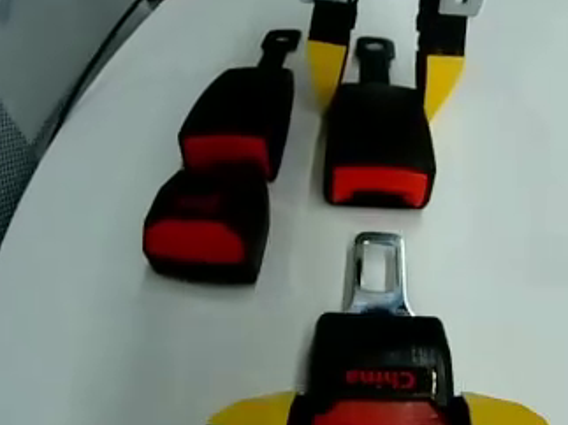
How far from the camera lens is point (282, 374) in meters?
0.144

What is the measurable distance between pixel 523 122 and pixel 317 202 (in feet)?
0.518

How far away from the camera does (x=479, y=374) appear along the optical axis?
5.19 inches

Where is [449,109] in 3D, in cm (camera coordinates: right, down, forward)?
(10.7, -6.9, 22.3)

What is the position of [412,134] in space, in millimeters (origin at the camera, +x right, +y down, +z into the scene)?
(61, -38, 170)

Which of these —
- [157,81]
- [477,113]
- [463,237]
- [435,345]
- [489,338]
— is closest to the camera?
[435,345]

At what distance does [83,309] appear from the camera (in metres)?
0.168

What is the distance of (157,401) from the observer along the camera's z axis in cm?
14.1

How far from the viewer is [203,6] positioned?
340 mm

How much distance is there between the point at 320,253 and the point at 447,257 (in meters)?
0.061

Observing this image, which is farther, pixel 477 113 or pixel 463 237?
pixel 477 113

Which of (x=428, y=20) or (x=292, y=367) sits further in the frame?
(x=428, y=20)

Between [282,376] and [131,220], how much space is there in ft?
0.379

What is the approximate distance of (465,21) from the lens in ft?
0.543

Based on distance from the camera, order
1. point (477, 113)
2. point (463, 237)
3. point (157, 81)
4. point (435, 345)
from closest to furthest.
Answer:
1. point (435, 345)
2. point (463, 237)
3. point (477, 113)
4. point (157, 81)

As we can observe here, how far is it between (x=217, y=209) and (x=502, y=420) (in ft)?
0.419

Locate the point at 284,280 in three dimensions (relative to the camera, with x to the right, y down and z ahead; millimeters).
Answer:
(0, 30, 168)

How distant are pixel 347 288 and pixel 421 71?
4.94 inches

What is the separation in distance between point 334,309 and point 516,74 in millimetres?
242

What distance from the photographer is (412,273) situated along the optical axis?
6.40 inches

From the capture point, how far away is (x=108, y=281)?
0.575 ft

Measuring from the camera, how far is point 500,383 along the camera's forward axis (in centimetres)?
12.8

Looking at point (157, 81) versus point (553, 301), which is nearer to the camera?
point (553, 301)
